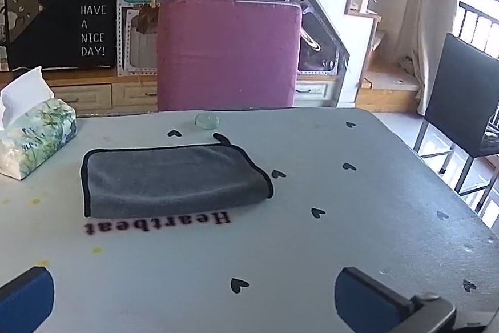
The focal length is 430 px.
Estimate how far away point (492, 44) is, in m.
2.29
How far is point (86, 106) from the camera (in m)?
2.30
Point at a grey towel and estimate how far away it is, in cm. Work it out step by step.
Position in the image: (176, 181)
Opposite edges: (82, 190), (260, 167)
Apparent span = √((260 - 82)² + (190 - 167)²) = 179 px
Real span ≈ 29.5 cm
Distance from the camera = focal length × real span / apparent span = 430 × 29.5 / 179 = 70.9 cm
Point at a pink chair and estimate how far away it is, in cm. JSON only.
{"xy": [228, 52], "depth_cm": 204.8}
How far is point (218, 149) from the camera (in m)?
0.78
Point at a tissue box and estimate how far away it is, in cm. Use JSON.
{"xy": [29, 140], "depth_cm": 66.6}
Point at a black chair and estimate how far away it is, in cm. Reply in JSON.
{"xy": [463, 108], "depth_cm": 164.1}
